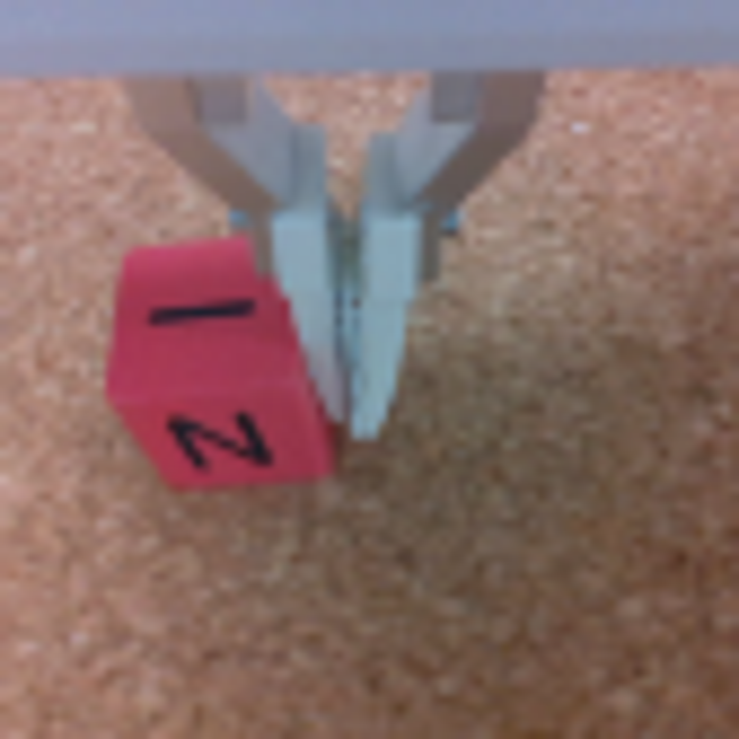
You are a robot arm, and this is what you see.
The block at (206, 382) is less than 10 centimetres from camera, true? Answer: no
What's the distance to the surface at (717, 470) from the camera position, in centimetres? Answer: 17
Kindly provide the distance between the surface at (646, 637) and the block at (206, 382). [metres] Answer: 0.12
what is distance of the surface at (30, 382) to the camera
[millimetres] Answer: 205
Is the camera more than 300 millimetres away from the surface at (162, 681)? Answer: no
